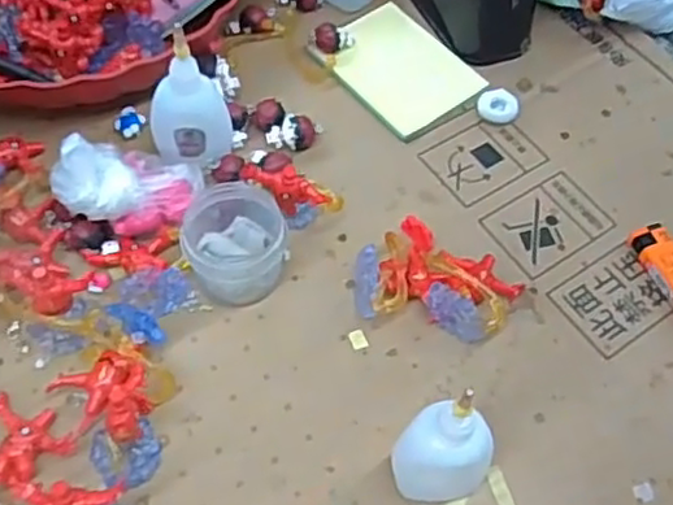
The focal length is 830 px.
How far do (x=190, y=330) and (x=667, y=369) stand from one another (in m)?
0.260

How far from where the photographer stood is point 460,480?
37.7cm

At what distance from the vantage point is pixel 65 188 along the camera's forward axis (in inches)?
17.58

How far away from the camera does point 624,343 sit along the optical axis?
453mm

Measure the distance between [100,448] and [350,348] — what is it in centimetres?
13.4

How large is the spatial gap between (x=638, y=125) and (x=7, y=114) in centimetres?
41.0

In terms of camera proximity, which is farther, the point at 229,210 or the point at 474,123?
the point at 474,123

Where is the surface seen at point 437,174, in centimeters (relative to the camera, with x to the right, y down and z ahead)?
(6.3, -4.9, 51.5)

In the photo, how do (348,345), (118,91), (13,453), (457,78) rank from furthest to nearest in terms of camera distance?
(457,78) > (118,91) > (348,345) > (13,453)

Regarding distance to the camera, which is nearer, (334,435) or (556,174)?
(334,435)

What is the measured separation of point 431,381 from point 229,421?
0.107 m

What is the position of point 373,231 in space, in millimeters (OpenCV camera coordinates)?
(22, -13, 489)

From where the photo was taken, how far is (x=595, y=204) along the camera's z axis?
507 millimetres

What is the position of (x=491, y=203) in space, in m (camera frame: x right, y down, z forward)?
(0.096, -0.030, 0.503)

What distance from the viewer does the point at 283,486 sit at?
405mm

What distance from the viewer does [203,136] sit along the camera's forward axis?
1.584ft

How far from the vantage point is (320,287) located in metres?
0.466

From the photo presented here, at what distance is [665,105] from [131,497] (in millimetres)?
417

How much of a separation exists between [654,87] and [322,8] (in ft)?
0.789

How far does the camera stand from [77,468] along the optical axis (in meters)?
0.408

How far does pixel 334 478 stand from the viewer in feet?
1.334

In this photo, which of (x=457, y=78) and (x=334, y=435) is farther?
(x=457, y=78)

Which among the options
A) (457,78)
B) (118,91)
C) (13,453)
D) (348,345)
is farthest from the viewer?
(457,78)
